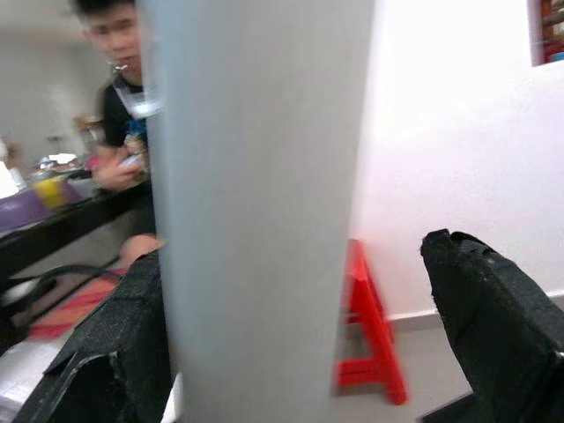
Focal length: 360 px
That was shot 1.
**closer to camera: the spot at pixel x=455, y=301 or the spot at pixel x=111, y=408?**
Should be the spot at pixel x=111, y=408.

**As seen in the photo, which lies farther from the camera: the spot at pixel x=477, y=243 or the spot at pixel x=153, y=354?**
I'd go with the spot at pixel x=477, y=243.

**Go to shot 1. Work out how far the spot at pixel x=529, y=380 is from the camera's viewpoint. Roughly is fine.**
I'd say 0.06 m.

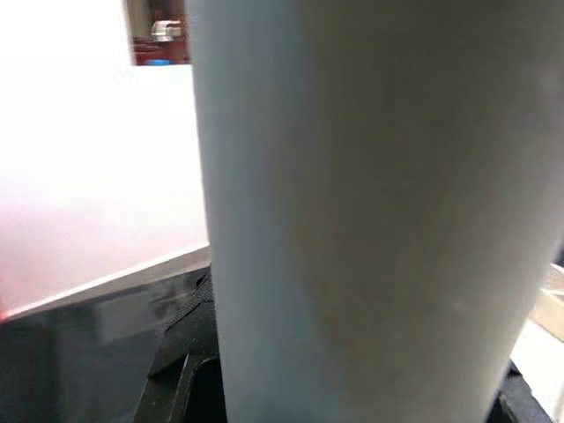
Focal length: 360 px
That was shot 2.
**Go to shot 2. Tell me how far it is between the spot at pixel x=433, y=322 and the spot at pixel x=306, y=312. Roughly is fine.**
Estimated: 0.02 m.

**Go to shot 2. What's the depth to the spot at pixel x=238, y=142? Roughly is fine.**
The spot at pixel x=238, y=142 sits about 0.04 m away.

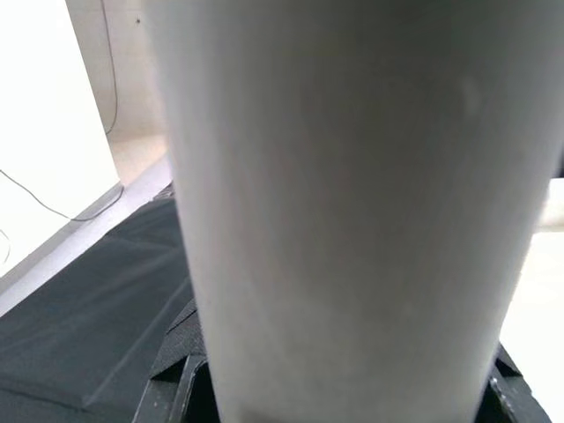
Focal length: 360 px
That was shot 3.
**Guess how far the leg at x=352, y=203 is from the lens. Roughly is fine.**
That's 0.04 m.

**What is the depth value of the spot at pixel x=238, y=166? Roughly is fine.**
About 0.04 m.

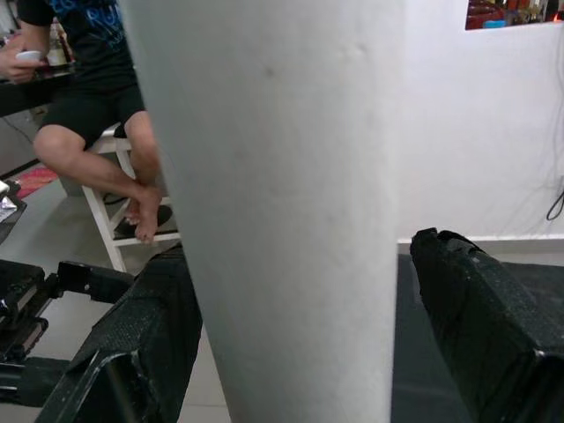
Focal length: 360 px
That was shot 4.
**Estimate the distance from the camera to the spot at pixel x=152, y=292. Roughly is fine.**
Around 0.07 m.

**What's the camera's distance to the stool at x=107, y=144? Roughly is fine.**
It's about 1.06 m away.

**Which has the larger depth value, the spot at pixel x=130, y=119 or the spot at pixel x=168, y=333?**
The spot at pixel x=130, y=119 is more distant.

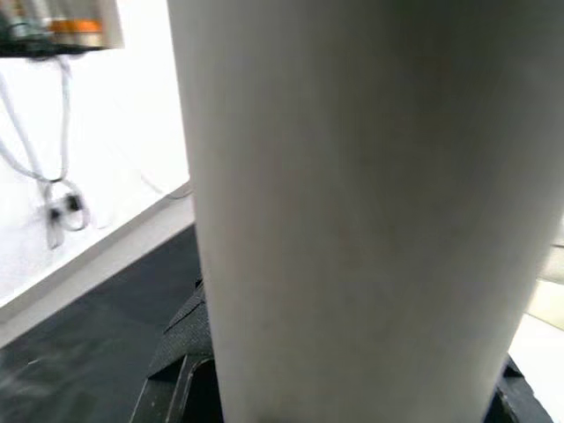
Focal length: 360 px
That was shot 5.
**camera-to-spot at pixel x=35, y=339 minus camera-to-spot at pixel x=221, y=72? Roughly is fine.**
The spot at pixel x=35, y=339 is 0.24 m farther back.

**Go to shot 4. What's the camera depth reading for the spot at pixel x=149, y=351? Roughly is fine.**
It's about 0.06 m away.

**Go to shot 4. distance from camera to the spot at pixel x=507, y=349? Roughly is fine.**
Around 0.06 m.

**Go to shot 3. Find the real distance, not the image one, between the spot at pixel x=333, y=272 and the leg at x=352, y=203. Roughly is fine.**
Roughly 0.01 m.

